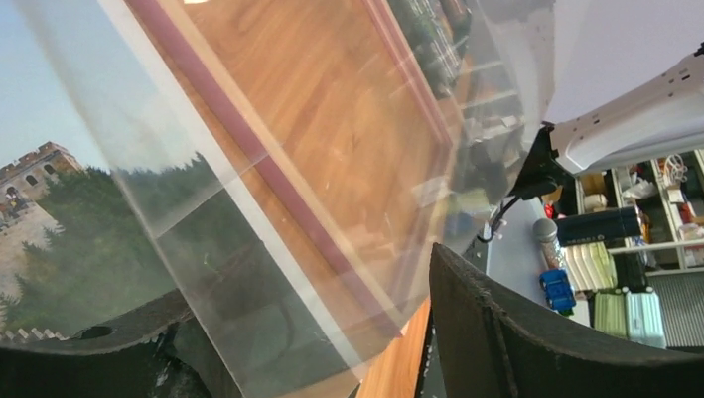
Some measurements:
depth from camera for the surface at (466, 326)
~10.1 cm
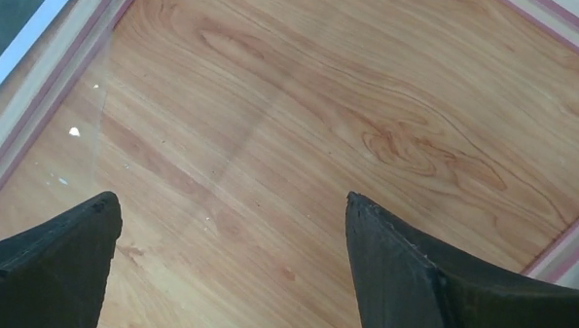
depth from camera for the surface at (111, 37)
~28.2 cm
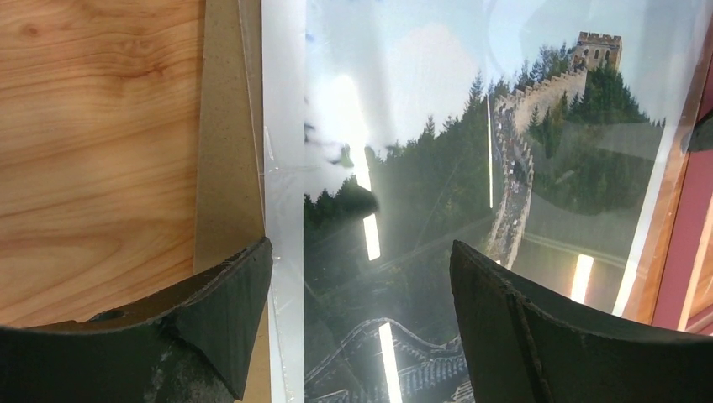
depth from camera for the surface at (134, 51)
~11.7 cm
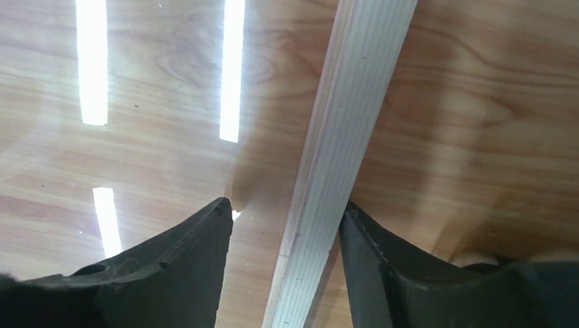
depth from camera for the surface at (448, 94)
~11.8 cm
